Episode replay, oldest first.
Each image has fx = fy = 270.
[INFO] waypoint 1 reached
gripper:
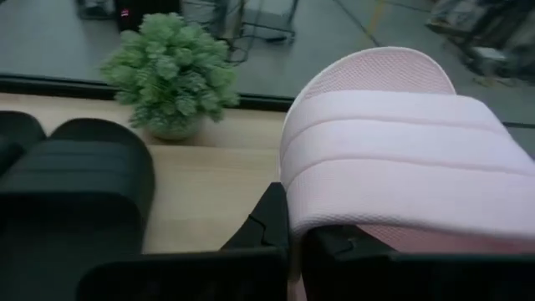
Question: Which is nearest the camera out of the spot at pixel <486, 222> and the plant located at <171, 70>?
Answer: The spot at pixel <486, 222>

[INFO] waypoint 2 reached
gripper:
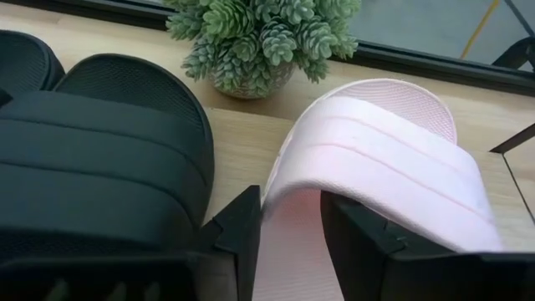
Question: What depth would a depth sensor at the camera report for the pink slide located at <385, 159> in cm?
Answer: 10.3 cm

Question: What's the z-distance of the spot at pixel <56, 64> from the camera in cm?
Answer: 16.2 cm

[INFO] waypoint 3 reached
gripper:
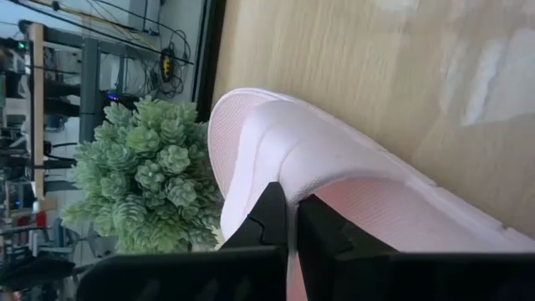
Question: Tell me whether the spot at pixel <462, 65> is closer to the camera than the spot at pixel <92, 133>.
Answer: Yes

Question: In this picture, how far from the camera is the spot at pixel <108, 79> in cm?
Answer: 225.1 cm

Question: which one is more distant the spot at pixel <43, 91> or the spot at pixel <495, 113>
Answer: The spot at pixel <43, 91>

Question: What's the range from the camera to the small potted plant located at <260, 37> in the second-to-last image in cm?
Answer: 16.6 cm

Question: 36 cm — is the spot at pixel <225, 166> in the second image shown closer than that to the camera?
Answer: Yes

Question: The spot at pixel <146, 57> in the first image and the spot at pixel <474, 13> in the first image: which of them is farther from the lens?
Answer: The spot at pixel <474, 13> in the first image

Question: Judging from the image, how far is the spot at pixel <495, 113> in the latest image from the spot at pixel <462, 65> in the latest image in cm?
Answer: 2.4 cm

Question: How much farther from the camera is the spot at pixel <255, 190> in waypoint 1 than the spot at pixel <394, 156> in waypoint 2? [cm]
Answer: 17.9 cm

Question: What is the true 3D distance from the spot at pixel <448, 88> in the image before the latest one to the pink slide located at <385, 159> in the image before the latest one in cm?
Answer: 27.9 cm

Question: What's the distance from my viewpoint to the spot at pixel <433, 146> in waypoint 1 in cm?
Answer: 9.3 cm

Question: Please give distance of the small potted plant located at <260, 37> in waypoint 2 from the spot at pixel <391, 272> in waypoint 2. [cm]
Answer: 14.8 cm

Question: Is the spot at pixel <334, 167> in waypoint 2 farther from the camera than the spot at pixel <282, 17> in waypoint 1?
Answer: No

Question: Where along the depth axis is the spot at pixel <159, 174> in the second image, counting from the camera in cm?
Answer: 10.7 cm

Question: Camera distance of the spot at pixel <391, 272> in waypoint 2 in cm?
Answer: 5.8 cm

